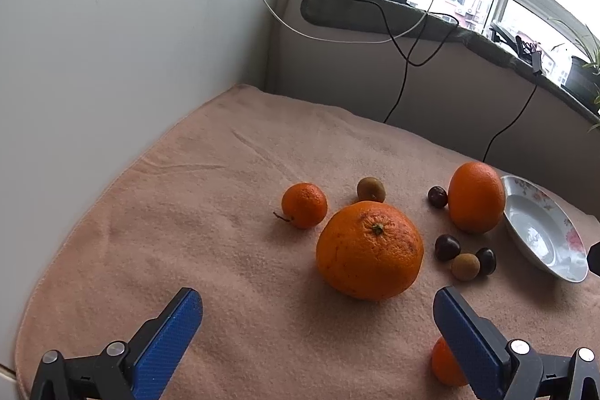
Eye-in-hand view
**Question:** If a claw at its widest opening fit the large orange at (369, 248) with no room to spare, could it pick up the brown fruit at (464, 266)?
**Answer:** yes

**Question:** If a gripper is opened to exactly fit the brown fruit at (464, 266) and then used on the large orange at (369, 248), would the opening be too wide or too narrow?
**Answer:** too narrow

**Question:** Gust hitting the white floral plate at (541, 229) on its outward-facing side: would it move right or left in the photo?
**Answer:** left

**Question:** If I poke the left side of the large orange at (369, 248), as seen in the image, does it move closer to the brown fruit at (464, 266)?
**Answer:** yes

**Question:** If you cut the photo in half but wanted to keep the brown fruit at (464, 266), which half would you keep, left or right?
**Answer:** right

